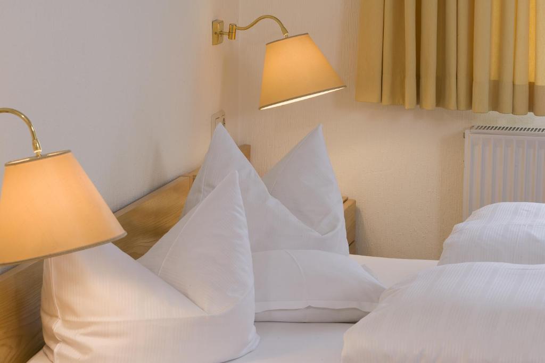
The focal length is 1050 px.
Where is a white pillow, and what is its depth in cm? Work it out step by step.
Pixel: (291, 191)
Edges: (205, 159), (344, 226)
Size in pixels = √((344 - 205)² + (226 - 159)²) = 154 px
True size ≈ 46.0 cm
Depth = focal length × true size / size in pixels = 1050 × 46.0 / 154 = 313.6 cm
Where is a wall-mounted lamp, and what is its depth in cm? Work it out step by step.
Pixel: (287, 66)
Edges: (212, 23), (336, 90)
Size in pixels = √((336 - 212)² + (90 - 23)²) = 141 px
True size ≈ 45.5 cm
Depth = focal length × true size / size in pixels = 1050 × 45.5 / 141 = 338.8 cm
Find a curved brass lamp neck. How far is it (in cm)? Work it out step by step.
Pixel: (234, 27)
Edges: (212, 32), (282, 24)
Size in pixels = √((282 - 212)² + (32 - 24)²) = 70 px
True size ≈ 25.2 cm
Depth = focal length × true size / size in pixels = 1050 × 25.2 / 70 = 378.0 cm
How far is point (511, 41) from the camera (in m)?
3.776
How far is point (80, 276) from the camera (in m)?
2.455
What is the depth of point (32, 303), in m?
2.590
